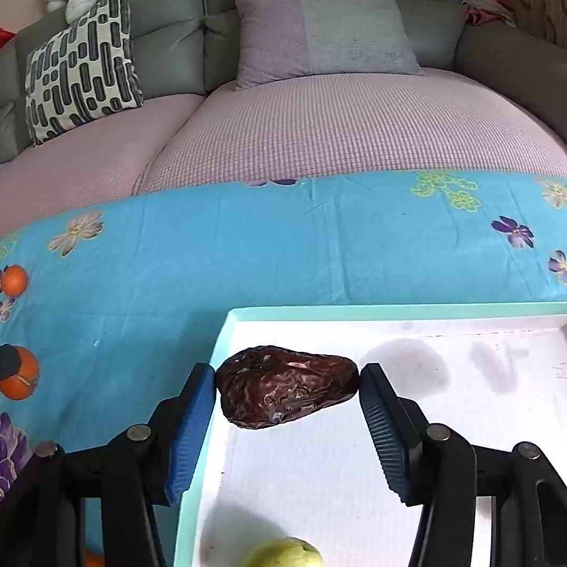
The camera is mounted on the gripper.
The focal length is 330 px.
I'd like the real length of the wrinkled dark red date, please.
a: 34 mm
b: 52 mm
b
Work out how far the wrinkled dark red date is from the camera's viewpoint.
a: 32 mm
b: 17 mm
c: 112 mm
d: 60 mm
c
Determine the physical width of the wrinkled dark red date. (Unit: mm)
28 mm.
